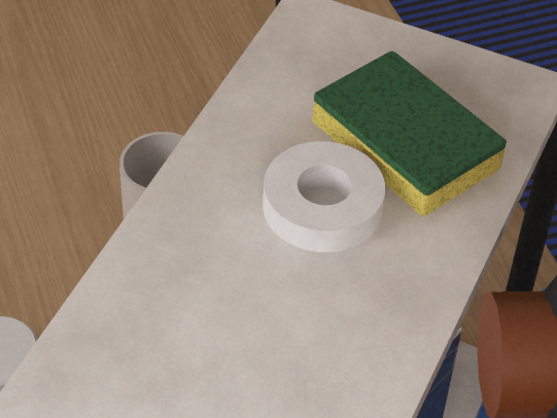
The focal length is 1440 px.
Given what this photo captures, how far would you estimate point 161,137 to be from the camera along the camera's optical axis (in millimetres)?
1216

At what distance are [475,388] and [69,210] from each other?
0.393m

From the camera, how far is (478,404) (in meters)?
1.139

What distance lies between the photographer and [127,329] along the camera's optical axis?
79.1cm

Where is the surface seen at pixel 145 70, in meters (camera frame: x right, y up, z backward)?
(-0.130, 0.136, -1.404)

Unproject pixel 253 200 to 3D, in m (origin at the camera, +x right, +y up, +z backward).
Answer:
(-0.015, 0.005, -0.858)

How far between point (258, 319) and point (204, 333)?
32 mm

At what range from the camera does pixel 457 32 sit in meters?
2.549

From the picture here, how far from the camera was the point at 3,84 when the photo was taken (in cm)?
138.3

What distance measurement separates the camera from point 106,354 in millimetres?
780

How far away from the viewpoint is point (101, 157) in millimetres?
1324

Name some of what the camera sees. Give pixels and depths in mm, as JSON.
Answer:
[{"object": "sponge", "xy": [409, 131], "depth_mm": 866}]

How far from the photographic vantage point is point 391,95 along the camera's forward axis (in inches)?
34.91

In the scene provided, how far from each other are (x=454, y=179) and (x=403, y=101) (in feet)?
0.217
